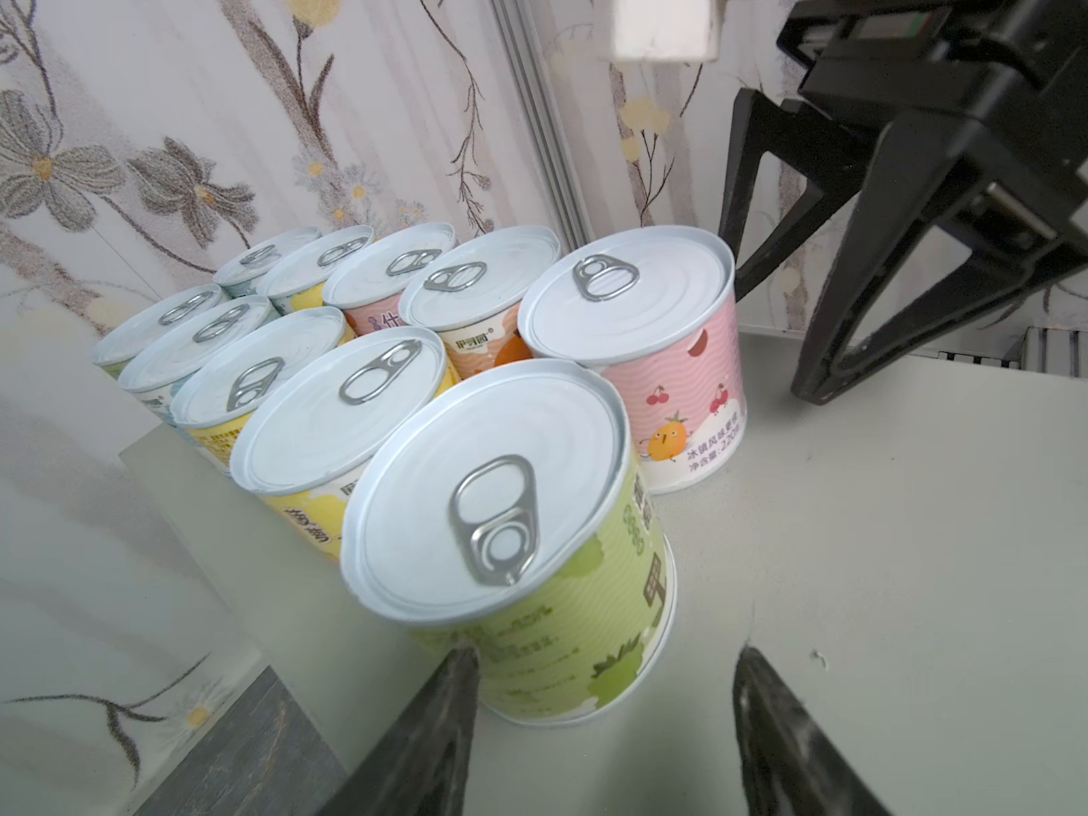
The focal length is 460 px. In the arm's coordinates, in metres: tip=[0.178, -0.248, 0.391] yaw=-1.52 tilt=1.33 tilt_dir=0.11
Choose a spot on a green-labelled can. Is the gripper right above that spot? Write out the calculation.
Green-labelled can: pixel (498, 508)
Where the gripper would land: (634, 725)
Error right in the image ~ -0.018 m
Error up in the image ~ 0.026 m
Image right, in the arm's axes = (cos(yaw), sin(yaw)) = (cos(-1.52), sin(-1.52)) = (0.051, -0.999)
Image up, in the arm's axes = (-sin(yaw), cos(yaw)) = (0.999, 0.051)
Move = error right * image right + error up * image up = -0.018 * (0.051, -0.999) + 0.026 * (0.999, 0.051) = (0.025, 0.019) m
Target = tip + move = (0.178, -0.248) + (0.025, 0.019) = (0.203, -0.229) m
Distance to move = sqrt(0.025**2 + 0.019**2) = 0.031 m
Lined up (within 0.02 m)? 0.031 >= 0.02, so no
